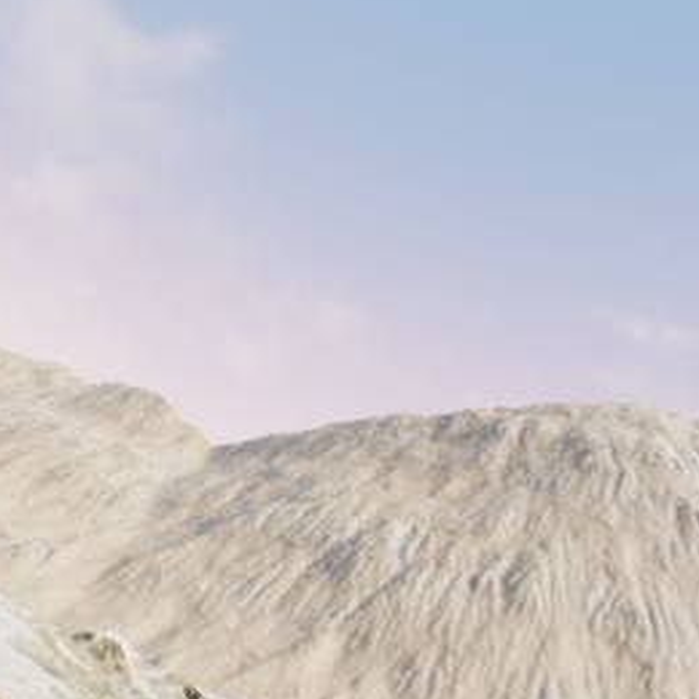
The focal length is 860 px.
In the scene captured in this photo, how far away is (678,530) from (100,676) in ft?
221

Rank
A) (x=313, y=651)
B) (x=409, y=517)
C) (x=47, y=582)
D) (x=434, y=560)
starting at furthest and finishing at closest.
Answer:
1. (x=409, y=517)
2. (x=434, y=560)
3. (x=47, y=582)
4. (x=313, y=651)

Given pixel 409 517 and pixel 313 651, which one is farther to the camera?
pixel 409 517

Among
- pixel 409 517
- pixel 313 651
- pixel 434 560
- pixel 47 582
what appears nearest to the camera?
pixel 313 651

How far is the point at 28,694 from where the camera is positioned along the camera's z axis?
17.2 metres

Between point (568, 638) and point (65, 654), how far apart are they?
164ft

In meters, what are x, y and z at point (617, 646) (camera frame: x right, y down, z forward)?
(18.34, 21.02, 62.98)

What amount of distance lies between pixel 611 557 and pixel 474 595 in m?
13.5

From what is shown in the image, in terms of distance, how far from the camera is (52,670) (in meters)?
18.6

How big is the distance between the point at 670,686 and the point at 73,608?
41436 millimetres

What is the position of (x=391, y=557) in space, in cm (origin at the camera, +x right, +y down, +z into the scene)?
(300, 1709, 7063)

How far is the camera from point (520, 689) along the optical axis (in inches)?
2258

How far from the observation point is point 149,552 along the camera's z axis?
7407 centimetres

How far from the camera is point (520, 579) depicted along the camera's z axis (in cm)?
6841

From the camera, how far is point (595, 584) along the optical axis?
2721 inches

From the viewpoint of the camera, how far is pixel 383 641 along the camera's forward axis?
201 ft

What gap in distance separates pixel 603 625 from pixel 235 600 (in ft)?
88.6

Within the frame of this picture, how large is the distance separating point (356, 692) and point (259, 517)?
25.7 meters

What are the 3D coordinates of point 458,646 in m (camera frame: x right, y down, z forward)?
(7.17, 20.73, 60.99)

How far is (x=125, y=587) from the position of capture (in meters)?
66.5

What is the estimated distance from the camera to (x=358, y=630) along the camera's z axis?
2448 inches

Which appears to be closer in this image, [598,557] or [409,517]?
[598,557]

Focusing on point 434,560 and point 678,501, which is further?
point 678,501
